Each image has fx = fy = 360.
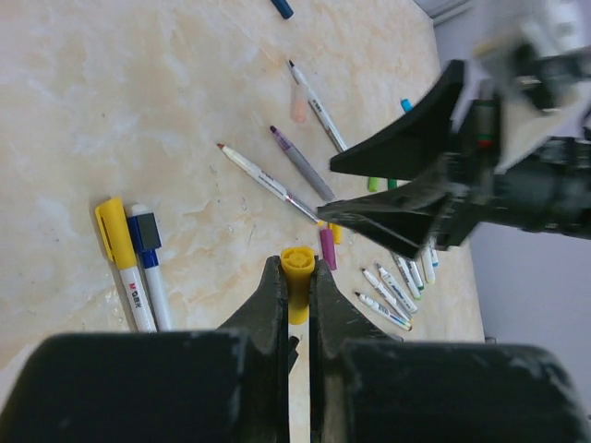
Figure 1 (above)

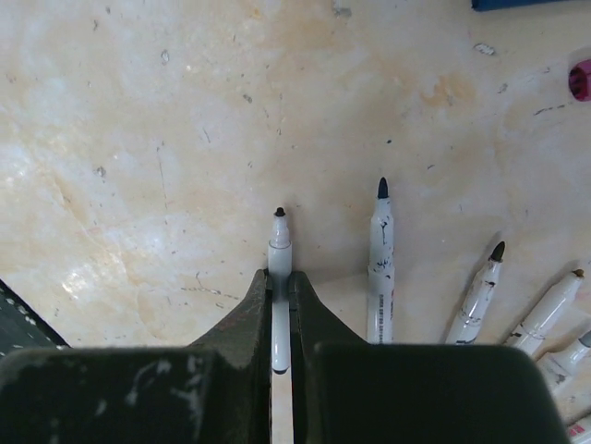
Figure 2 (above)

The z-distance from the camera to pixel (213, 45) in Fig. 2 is 11.0 centimetres.
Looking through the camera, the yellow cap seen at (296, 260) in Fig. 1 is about 12.6 centimetres away.
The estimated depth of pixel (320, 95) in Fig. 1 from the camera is 40.4 centimetres.
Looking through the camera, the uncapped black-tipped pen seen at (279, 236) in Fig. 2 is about 13.7 centimetres away.
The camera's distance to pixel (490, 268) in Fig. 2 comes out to 13.1 centimetres.
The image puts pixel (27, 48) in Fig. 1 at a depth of 19.4 centimetres.
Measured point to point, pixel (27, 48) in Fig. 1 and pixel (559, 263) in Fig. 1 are 84.1 centimetres apart.
